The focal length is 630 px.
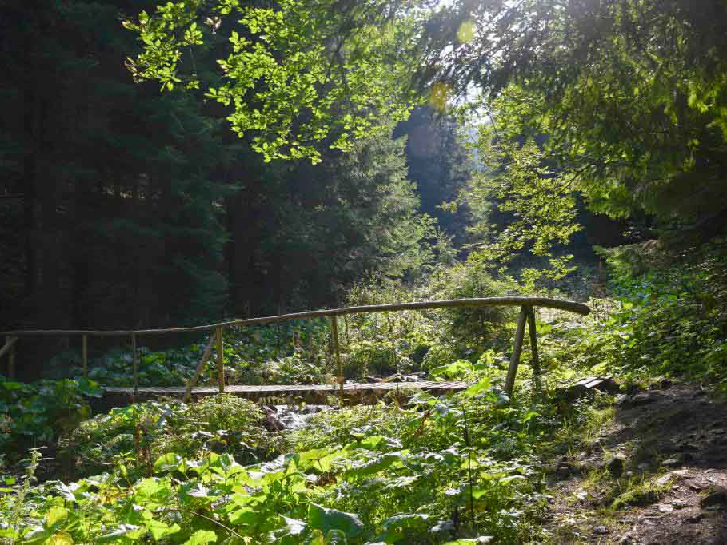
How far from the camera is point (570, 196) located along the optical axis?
9423mm

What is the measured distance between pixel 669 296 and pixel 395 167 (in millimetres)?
15306

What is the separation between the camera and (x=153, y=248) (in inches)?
597

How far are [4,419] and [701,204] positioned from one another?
26.4 feet

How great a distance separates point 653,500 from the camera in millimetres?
3213

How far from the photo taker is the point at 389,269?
68.1 ft

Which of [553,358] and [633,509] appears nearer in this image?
[633,509]

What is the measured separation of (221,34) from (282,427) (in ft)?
50.8

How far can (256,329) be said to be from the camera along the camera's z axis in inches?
597

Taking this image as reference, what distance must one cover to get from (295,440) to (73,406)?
180 inches

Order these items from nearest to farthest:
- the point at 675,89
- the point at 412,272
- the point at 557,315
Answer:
the point at 675,89 < the point at 557,315 < the point at 412,272

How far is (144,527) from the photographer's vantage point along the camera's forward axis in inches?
113

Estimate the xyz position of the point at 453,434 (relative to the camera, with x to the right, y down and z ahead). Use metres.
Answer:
(0.59, 1.07, 4.13)

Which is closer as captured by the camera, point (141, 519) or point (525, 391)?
point (141, 519)

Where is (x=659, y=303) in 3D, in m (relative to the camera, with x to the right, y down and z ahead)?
(3.52, 0.37, 7.36)

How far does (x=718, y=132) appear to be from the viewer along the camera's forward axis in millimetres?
5300

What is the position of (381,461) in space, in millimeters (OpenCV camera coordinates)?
(90, 924, 3055)

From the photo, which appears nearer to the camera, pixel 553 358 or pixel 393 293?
pixel 553 358

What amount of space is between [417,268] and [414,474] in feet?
65.6

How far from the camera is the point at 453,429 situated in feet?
14.1

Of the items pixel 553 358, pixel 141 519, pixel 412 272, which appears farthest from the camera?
pixel 412 272

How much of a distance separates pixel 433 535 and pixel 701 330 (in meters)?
4.36

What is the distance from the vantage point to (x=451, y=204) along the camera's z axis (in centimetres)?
1320
